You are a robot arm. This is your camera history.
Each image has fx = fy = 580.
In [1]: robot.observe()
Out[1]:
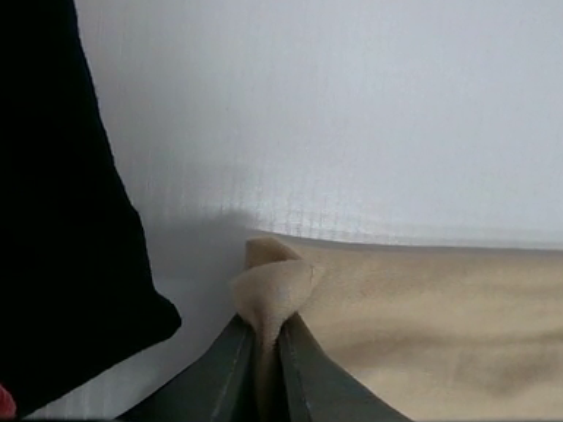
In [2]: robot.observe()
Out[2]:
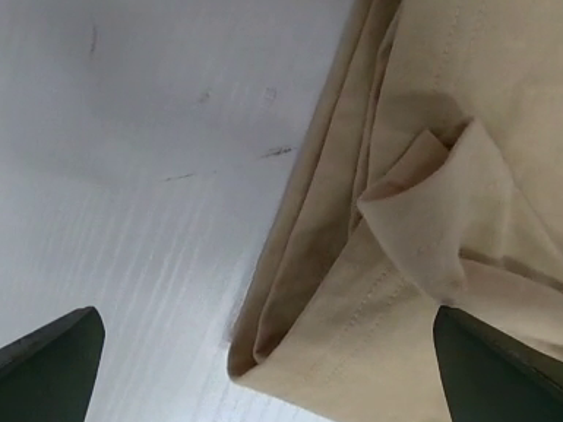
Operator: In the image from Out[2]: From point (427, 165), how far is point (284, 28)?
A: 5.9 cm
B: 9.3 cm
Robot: A
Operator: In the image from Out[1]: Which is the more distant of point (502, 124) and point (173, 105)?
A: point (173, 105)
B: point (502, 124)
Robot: B
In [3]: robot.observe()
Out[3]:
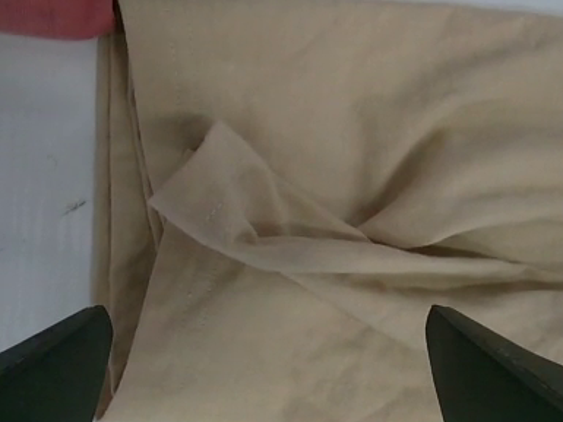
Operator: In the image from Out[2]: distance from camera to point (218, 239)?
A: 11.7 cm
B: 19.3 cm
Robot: B
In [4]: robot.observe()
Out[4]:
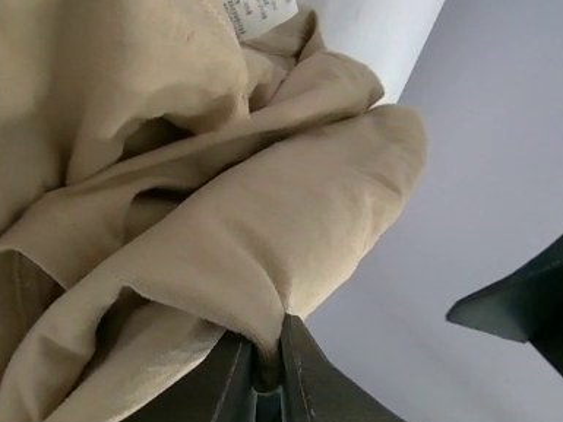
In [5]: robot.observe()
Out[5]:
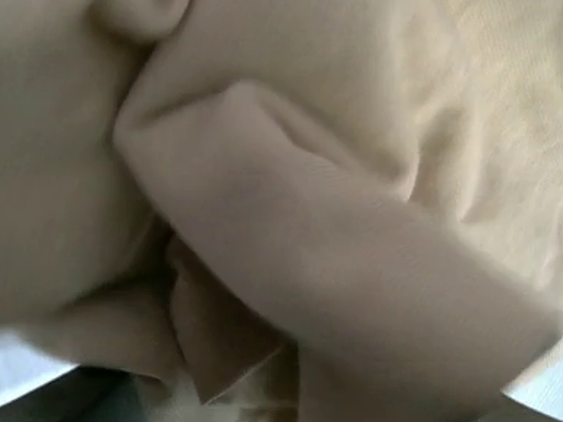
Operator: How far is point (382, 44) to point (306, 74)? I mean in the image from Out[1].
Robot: 2.4 cm
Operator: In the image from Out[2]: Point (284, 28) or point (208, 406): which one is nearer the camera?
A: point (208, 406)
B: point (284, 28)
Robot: B
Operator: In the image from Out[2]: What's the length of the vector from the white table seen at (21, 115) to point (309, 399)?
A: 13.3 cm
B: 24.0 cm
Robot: A
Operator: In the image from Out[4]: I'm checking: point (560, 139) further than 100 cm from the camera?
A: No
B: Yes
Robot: A
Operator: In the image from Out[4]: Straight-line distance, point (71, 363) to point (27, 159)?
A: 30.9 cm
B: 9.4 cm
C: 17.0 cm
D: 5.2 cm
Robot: D
